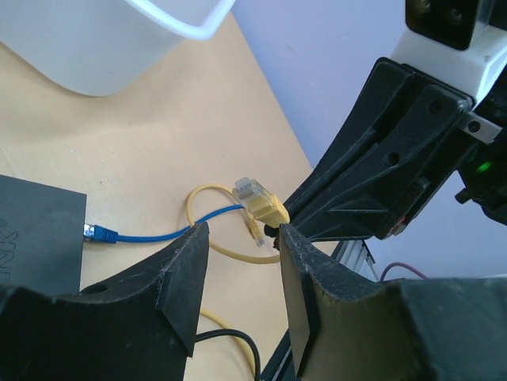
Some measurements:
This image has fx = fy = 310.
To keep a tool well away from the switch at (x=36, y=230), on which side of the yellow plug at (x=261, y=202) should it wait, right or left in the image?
Right.
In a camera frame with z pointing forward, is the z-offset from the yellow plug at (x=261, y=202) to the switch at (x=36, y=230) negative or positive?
Positive.
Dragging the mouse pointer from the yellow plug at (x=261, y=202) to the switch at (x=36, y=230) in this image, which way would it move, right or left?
Left.
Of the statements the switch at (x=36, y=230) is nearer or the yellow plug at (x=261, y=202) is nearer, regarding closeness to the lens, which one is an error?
The switch is nearer.
